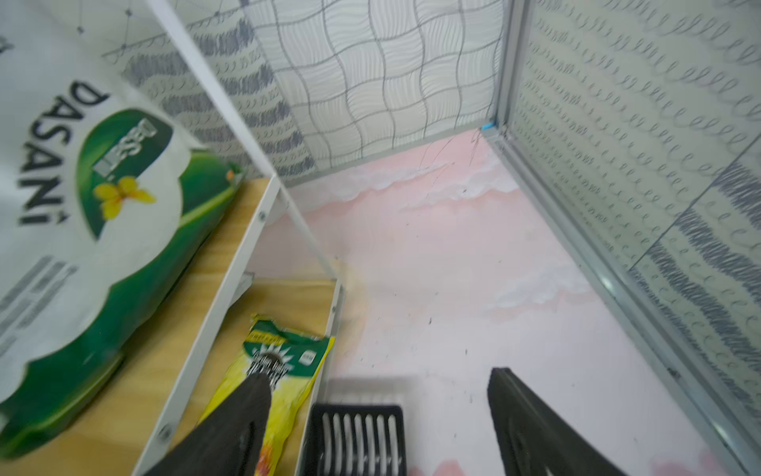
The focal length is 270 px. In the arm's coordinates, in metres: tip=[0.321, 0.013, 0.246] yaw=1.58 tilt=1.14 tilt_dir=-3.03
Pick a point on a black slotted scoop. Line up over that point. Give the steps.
Black slotted scoop: at (355, 437)
Spot straight below the gripper: (428, 432)
Error right in the image ≈ -0.073 m
Error up in the image ≈ -0.004 m
Image right, in the arm's axes = (cos(yaw), sin(yaw)) = (cos(1.58), sin(1.58)) = (-0.009, 1.000)
Image up, in the arm's axes = (-sin(yaw), cos(yaw)) = (-1.000, -0.009)
Move = error right * image right + error up * image up = -0.073 * (-0.009, 1.000) + (-0.004) * (-1.000, -0.009) = (0.005, -0.073) m
Goal = tip + move = (0.321, 0.013) + (0.005, -0.073) = (0.326, -0.060) m
Distance to move = sqrt(0.005^2 + (-0.073)^2) = 0.073 m
Lined up already (within 0.02 m)? 0.073 >= 0.02, so no
